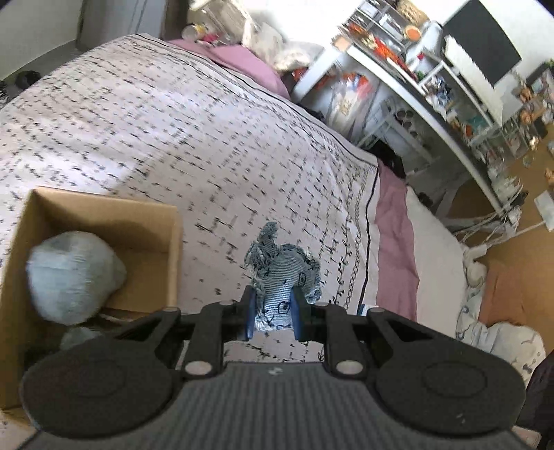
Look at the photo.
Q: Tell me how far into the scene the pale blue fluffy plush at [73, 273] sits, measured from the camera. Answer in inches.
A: About 6.1 inches.
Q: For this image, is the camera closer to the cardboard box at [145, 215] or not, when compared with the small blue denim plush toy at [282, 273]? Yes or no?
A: No.
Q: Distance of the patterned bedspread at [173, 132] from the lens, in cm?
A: About 38.6 centimeters.
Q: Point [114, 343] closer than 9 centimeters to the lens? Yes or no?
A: Yes.
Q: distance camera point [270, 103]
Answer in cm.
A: About 54.5 centimeters.
